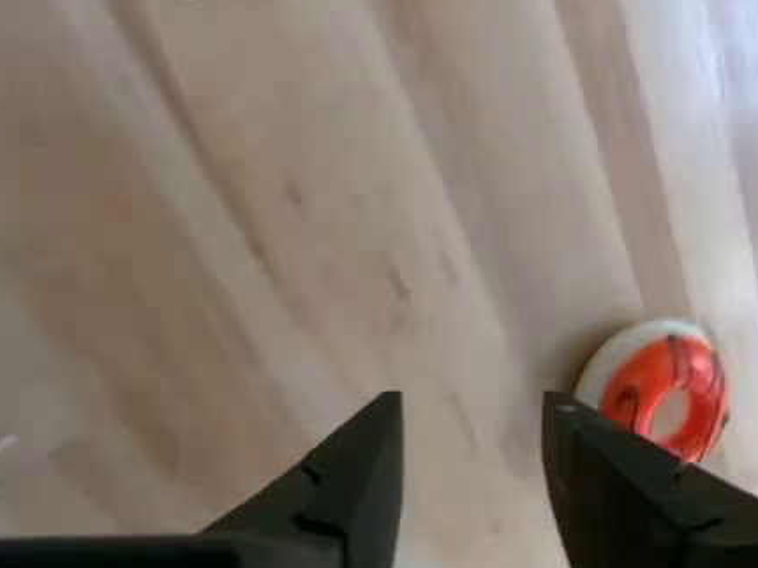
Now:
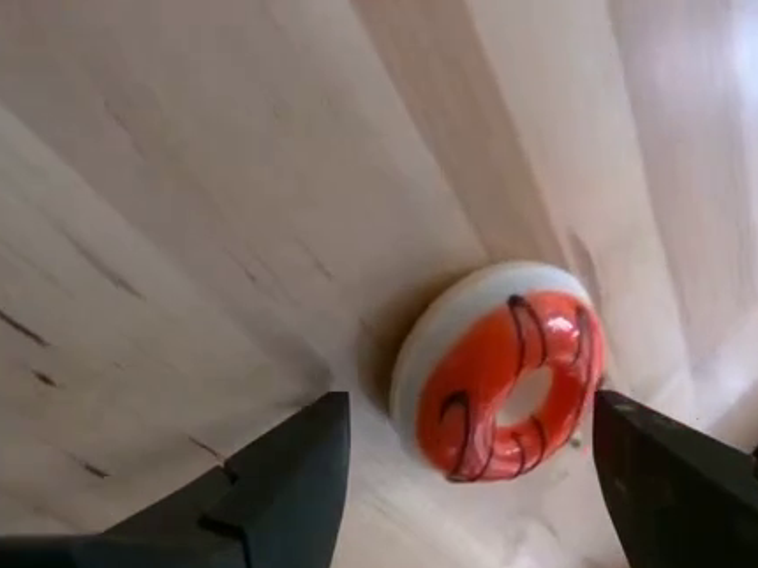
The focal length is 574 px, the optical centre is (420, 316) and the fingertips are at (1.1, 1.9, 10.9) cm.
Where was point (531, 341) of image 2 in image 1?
[681, 366]
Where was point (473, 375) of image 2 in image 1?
[643, 380]
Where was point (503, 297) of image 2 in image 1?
[663, 333]
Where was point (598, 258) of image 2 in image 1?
[721, 344]
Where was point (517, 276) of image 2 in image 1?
[671, 324]
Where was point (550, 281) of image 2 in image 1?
[693, 332]
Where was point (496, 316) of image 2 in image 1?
[659, 344]
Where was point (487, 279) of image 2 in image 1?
[651, 323]
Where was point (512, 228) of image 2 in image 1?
[666, 300]
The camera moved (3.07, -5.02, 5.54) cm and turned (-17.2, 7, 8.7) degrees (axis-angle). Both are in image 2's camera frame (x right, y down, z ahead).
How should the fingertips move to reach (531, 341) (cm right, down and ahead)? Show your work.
In image 1: (681, 366)
Lens distortion: small
Without the rotation = (681, 366) rotated by (17.2, -7, -8.7) degrees = (598, 159)
Disparity in y = 159 - 341 = -182 px
Pixels from centre = 159 - 316 = -157 px
Depth = (focal length · move down - pixels from centre · move ahead) / disparity = (574 · (-5.02) - (-157) · 5.54) / (-182) = (-2881.48 - (-869.78)) / (-182) = -2011.7 / (-182) = 11.1 cm
Right of the camera = (x - centre x) · depth / focal length = (531 - 420) · 11.1 / 574 = 2.1 cm
Down from the camera = (y - centre y) · depth / focal length = (341 - 316) · 11.1 / 574 = 0.5 cm
From the fingertips = (right, down, depth) - fingertips = (2.1, 0.5, 11.1) - (1.1, 1.9, 10.9) = (1.0, -1.4, 0.2) cm
Would the fingertips close on that exact spot? maybe
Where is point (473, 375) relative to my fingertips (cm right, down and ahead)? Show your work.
In image 1: (643, 380)
Lens distortion: small
Without the rotation = (643, 380) rotated by (17.2, -7, -8.7) degrees = (563, 179)
Disparity in y = 179 - 375 = -196 px
Pixels from centre = 179 - 316 = -137 px
Depth = (focal length · move down - pixels from centre · move ahead) / disparity = (574 · (-5.02) - (-137) · 5.54) / (-196) = (-2881.48 - (-758.98)) / (-196) = -2122.5 / (-196) = 10.8 cm
Right of the camera = (x - centre x) · depth / focal length = (473 - 420) · 10.8 / 574 = 1.0 cm
Down from the camera = (y - centre y) · depth / focal length = (375 - 316) · 10.8 / 574 = 1.1 cm
From the fingertips = (right, down, depth) - fingertips = (1.0, 1.1, 10.8) - (1.1, 1.9, 10.9) = (-0.1, -0.8, -0.1) cm
Would the fingertips close on that exact spot? yes
